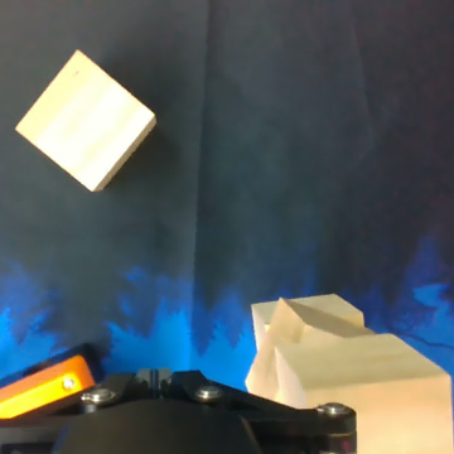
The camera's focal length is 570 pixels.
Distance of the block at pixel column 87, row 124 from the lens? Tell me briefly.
Somewhere near 34.0 centimeters.
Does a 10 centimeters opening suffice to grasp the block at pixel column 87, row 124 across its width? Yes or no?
Yes
